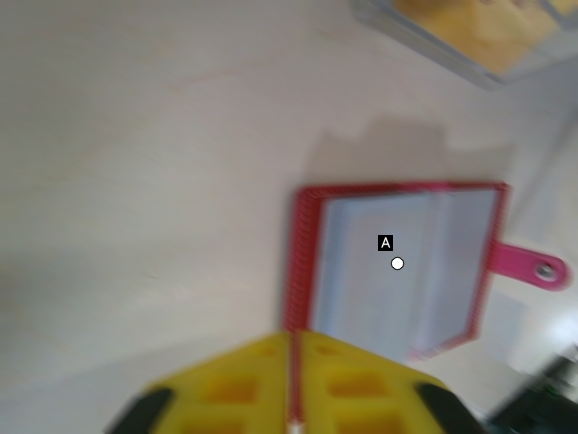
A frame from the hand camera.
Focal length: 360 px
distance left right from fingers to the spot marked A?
4.7 cm to the right
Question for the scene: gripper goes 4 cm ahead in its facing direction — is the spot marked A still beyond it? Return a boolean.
true
